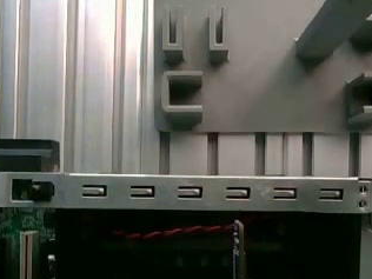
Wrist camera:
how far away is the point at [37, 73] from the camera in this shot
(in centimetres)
40 centimetres
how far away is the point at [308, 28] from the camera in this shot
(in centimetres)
35 centimetres
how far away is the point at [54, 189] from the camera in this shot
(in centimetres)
22 centimetres
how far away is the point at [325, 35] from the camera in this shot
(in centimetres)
34 centimetres
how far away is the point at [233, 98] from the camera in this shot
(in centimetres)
39 centimetres
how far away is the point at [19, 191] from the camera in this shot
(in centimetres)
22 centimetres
